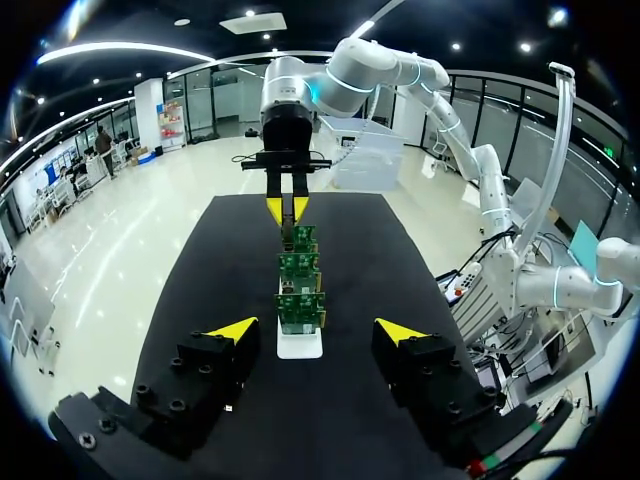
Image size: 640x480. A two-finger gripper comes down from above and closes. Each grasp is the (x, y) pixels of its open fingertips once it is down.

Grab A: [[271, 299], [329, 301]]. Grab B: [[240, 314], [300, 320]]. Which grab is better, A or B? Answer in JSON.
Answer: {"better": "A", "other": "misses"}

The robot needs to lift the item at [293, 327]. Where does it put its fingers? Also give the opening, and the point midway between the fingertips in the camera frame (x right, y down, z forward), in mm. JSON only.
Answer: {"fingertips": [[268, 303], [331, 299]], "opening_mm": 88, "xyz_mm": [-30, 81, 282]}

